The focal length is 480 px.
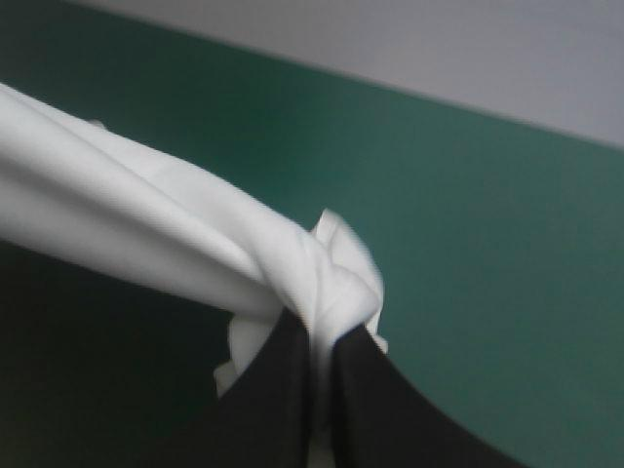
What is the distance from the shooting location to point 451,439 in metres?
0.07

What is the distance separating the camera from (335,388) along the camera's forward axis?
0.308 feet

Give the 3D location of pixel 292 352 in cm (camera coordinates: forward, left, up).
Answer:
(9.2, 0.4, -2.7)

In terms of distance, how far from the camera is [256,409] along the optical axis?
75 millimetres

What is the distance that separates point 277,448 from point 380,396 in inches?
0.86

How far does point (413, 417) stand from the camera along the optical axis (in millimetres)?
72

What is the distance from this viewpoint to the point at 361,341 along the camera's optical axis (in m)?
0.10

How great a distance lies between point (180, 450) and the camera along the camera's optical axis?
0.06 metres

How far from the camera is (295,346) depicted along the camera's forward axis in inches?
3.73

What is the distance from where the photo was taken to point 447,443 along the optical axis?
6.5cm

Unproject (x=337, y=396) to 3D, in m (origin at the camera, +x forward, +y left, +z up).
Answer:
(0.090, -0.005, -0.034)

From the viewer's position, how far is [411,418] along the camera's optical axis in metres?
0.07

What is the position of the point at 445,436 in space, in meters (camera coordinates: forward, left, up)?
(0.067, -0.018, -0.031)

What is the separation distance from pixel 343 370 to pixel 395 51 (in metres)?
0.74
